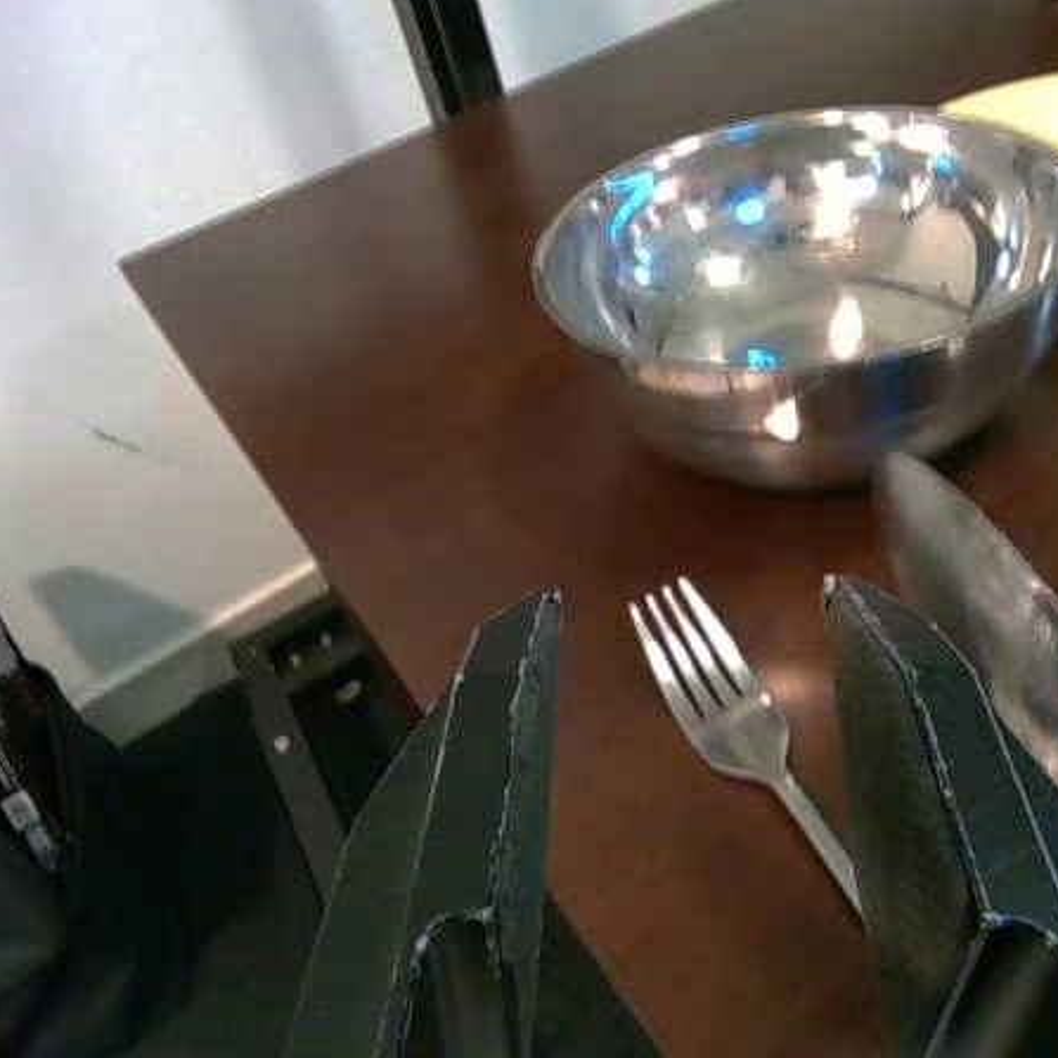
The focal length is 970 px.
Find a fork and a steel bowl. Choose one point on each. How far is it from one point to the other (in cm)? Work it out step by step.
Fork: at (715, 692), depth ≈ 24.7 cm
Steel bowl: at (810, 294), depth ≈ 32.6 cm
Difference across the image ≈ 12.4 cm
Depth difference = 32.6 − 24.7 = 7.9 cm
Straight-line distance = √(difference across the image² + depth difference²) = √(12.4² + 7.9²) = 14.7 cm
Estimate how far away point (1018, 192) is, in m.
0.293
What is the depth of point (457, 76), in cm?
77.5
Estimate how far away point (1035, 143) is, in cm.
29.5
